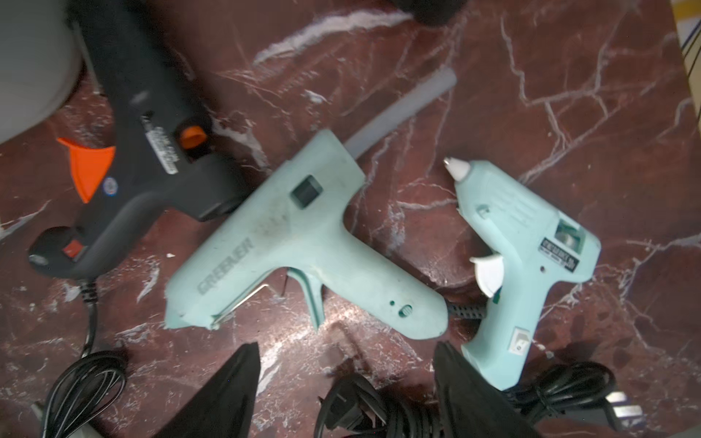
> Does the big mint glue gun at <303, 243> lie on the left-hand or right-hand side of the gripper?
Left
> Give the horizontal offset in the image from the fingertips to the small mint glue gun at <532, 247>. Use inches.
Right 4.6 in
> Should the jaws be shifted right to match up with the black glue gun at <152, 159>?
No
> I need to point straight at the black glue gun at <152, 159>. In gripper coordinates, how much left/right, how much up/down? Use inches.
Left 4.5 in and up 2.0 in
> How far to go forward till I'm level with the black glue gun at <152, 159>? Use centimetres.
Approx. 7.9 cm
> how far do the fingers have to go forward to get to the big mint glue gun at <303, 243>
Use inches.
Approx. 2.4 in
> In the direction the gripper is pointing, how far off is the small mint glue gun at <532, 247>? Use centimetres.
Approx. 6.7 cm
